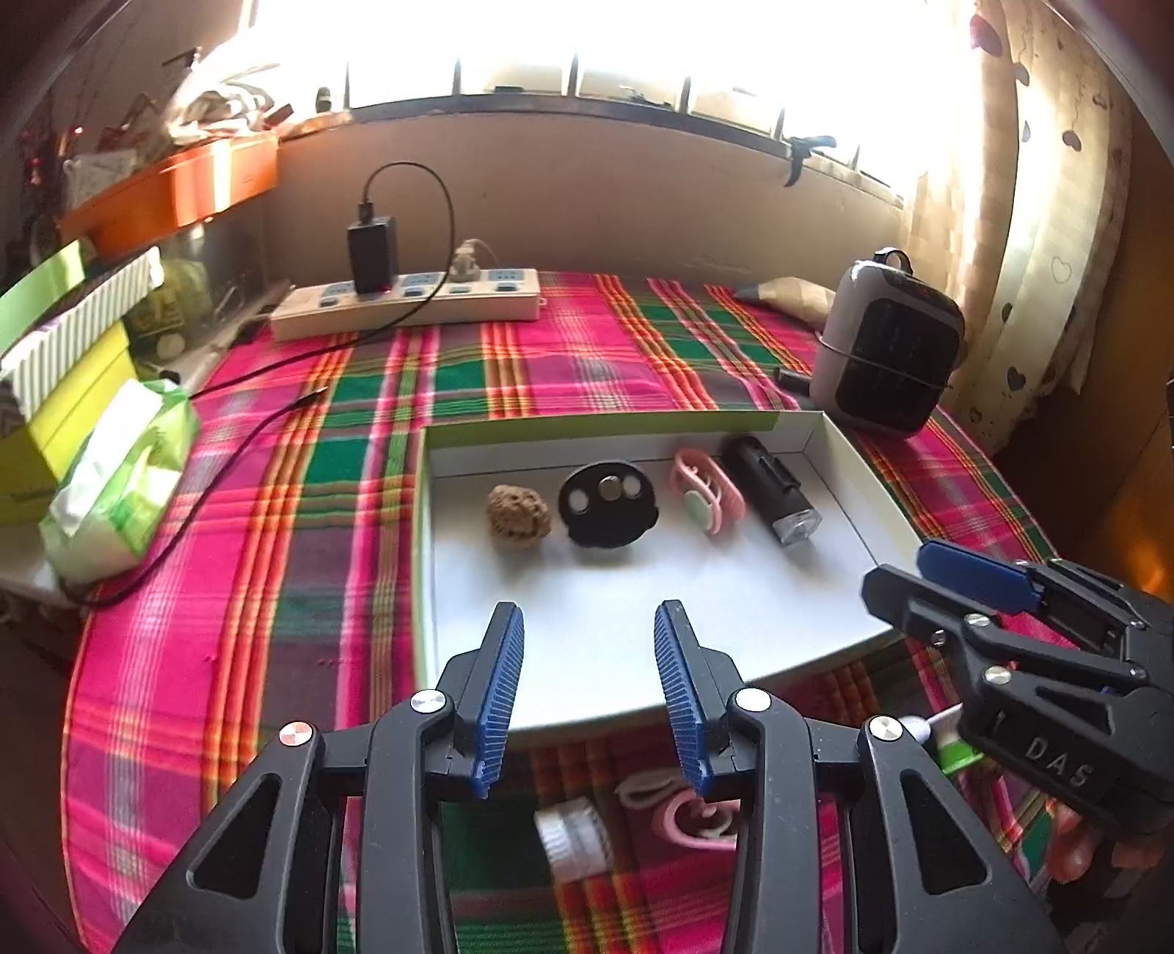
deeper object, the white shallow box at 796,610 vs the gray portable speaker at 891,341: The gray portable speaker.
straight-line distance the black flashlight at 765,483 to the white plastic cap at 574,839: 7.5 inches.
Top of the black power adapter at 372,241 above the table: 3.7 inches.
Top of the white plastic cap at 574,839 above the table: 1.0 inches.
